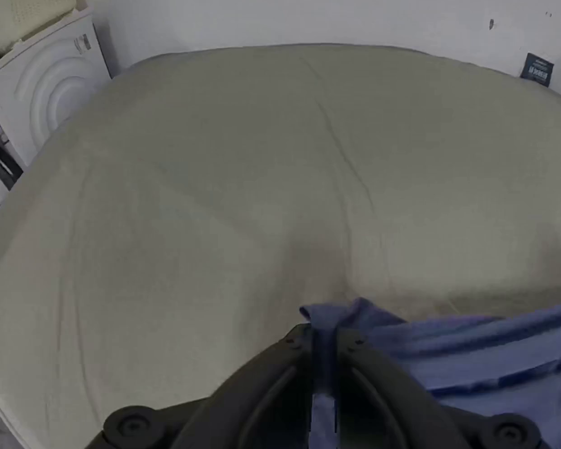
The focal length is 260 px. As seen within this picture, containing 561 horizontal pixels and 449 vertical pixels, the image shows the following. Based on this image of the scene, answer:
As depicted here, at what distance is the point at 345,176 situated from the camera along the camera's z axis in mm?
298

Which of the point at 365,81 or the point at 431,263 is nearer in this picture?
the point at 431,263

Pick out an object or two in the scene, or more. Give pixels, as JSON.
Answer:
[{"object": "cloth", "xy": [325, 336]}]

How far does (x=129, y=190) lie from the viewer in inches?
13.27

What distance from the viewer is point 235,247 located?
0.849 ft

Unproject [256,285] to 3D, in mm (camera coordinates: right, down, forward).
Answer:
(-23, 56, 232)

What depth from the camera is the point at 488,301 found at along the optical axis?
0.604 feet

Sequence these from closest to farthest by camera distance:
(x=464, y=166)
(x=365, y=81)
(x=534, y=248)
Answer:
(x=534, y=248) → (x=464, y=166) → (x=365, y=81)

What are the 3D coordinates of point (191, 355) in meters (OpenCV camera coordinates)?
(-0.082, 0.113, 0.201)

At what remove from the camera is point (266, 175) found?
12.33 inches

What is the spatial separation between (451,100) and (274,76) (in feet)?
1.33

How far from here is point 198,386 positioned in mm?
184

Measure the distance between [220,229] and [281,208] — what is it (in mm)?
70

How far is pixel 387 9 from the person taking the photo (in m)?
0.62

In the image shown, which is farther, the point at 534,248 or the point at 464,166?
the point at 464,166

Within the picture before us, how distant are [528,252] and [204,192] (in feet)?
1.33

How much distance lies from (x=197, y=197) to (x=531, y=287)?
406 millimetres

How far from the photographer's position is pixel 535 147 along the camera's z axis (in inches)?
12.43
